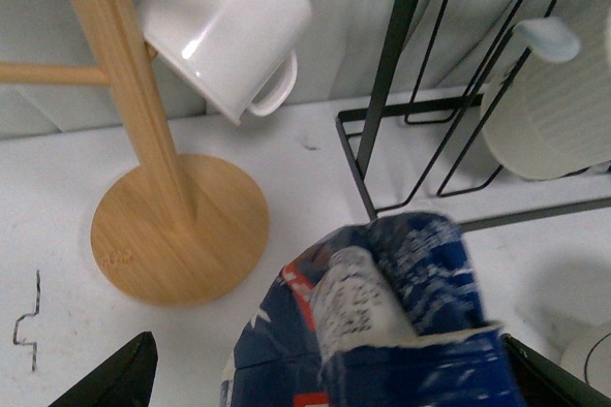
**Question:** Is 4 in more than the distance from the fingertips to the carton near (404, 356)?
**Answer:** Yes

